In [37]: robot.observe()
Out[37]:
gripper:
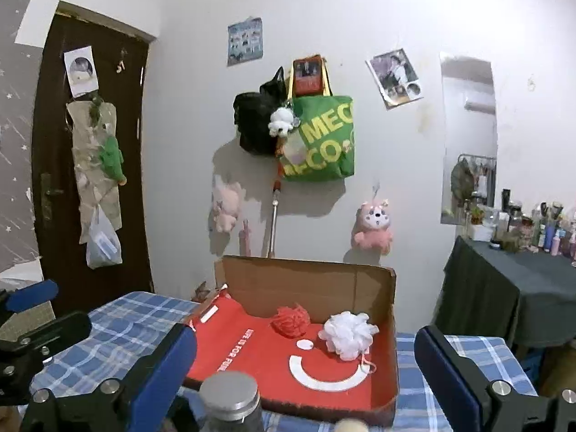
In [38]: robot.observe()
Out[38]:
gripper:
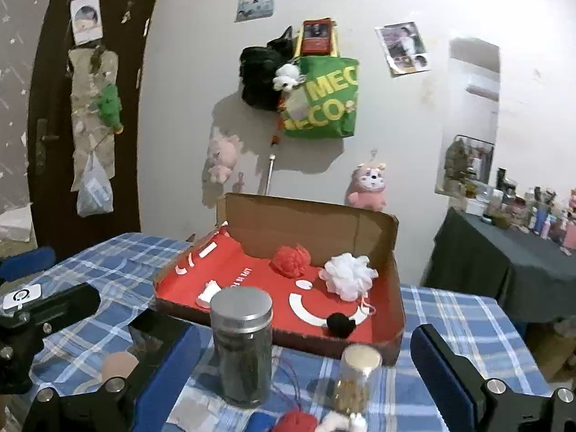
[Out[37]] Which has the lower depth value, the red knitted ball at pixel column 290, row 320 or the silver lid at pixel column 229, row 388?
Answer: The silver lid.
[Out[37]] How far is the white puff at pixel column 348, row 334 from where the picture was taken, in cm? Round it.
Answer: 47 centimetres.
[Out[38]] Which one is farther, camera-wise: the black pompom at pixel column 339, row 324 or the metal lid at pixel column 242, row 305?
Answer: The black pompom.
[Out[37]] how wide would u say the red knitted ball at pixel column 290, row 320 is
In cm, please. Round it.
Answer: 7 centimetres.
